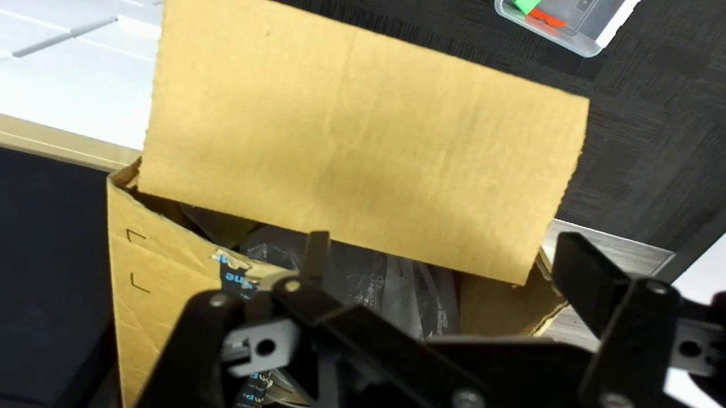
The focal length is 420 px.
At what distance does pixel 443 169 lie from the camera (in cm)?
23.1

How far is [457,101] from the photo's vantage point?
0.732 ft

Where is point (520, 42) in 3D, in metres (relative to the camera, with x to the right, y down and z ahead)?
(0.477, -0.502, 1.283)

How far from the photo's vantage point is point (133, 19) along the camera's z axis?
93.4cm

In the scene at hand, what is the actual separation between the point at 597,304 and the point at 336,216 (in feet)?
0.454

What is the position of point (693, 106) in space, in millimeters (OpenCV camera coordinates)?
(1081, -325, 1372)

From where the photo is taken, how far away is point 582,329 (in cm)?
201.3

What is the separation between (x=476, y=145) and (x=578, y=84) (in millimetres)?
1335

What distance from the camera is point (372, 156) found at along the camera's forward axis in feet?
0.746

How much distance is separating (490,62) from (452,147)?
1.225 m

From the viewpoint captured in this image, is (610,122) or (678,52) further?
(610,122)

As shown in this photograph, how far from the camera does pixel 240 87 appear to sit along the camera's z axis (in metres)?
0.216

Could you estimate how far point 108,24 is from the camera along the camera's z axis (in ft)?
2.923

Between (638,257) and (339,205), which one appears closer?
(339,205)

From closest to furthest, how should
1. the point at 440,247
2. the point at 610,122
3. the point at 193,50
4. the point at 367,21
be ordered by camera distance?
the point at 193,50
the point at 440,247
the point at 367,21
the point at 610,122

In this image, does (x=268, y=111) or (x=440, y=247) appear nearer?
(x=268, y=111)

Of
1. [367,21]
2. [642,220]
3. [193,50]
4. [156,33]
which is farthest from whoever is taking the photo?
[642,220]

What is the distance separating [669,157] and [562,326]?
36.50 inches

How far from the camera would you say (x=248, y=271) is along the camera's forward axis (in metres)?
0.223

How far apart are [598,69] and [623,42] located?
0.319ft

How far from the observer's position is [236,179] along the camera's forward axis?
22.7cm

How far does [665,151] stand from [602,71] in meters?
0.410

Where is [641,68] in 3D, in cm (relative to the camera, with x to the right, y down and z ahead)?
(87.0, -43.1, 131.3)
